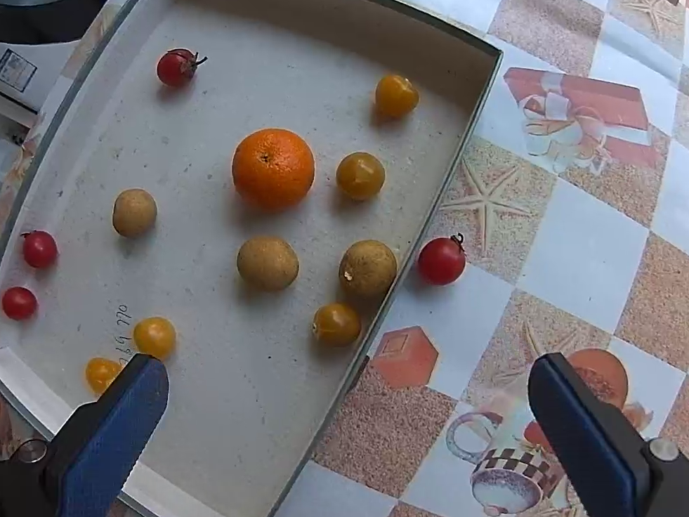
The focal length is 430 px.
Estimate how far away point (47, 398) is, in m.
0.209
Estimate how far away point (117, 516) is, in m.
0.200
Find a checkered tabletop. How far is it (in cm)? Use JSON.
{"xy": [569, 212], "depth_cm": 20.8}
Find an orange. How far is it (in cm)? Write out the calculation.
Position in the image: (274, 168)
Edge pixels: (273, 128), (273, 213)
Apparent size = 213 - 128 = 85 px
Physical size: about 3.9 cm
Distance from the camera = focal length * physical size / apparent size = 430 * 3.9 / 85 = 19.7 cm
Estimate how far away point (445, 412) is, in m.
0.200
